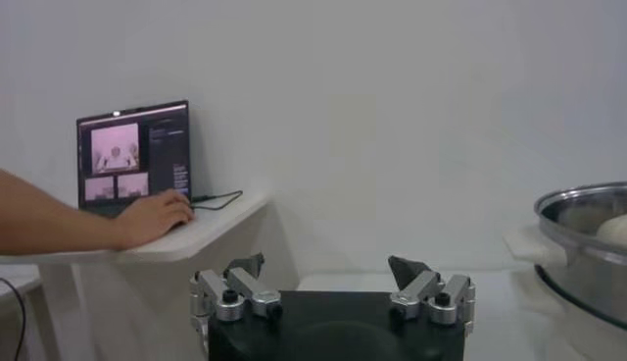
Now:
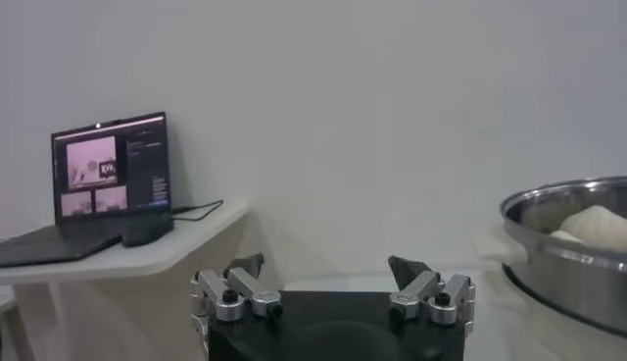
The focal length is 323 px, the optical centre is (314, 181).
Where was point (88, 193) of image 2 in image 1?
[111, 179]
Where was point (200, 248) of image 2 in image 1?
[217, 237]
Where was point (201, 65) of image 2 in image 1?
[224, 53]
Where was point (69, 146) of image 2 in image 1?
[93, 132]
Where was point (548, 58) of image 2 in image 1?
[589, 51]
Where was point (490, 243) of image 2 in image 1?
[524, 243]
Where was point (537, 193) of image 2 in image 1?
[575, 194]
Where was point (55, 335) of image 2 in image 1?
[76, 316]
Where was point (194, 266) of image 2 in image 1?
[211, 255]
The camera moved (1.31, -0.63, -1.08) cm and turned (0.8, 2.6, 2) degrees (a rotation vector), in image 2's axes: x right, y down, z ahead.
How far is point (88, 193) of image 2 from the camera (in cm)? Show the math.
In image 1: (111, 179)
Lens distortion: small
Without the rotation = (111, 179) rotated by (-0.8, -2.6, -2) degrees = (90, 191)
Shift in x = 90 - 88 = 2 px, too small to triangulate
Depth by eye ≈ 83.0 cm
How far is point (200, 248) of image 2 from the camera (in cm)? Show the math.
In image 1: (217, 237)
Lens distortion: small
Without the rotation = (217, 237) rotated by (-0.8, -2.6, -2) degrees = (203, 246)
Shift in x = 203 - 200 = 3 px, too small to triangulate
Depth by eye ≈ 84.5 cm
